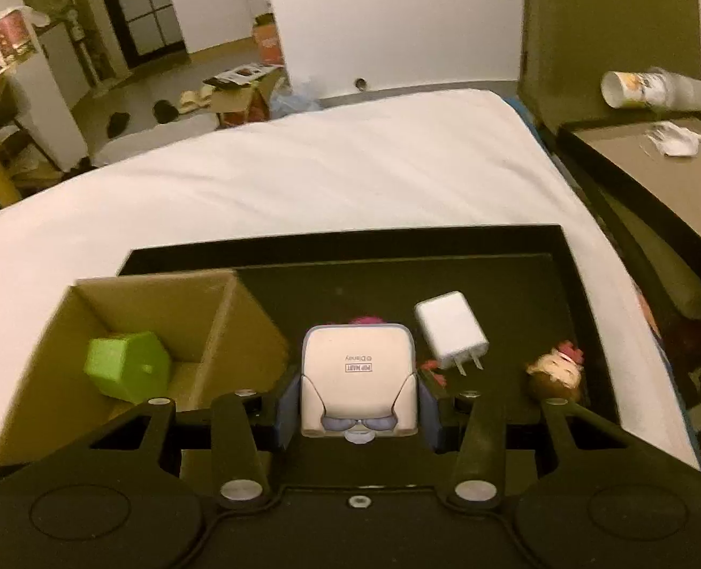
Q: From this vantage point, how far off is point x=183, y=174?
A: 50.1 cm.
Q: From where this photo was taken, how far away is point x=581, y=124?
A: 44.8 cm.
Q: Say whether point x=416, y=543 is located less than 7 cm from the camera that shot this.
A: Yes.
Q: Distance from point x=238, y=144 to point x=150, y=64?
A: 294.1 cm.
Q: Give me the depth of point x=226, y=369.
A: 19.6 cm.
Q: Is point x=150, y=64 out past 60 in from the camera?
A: Yes.
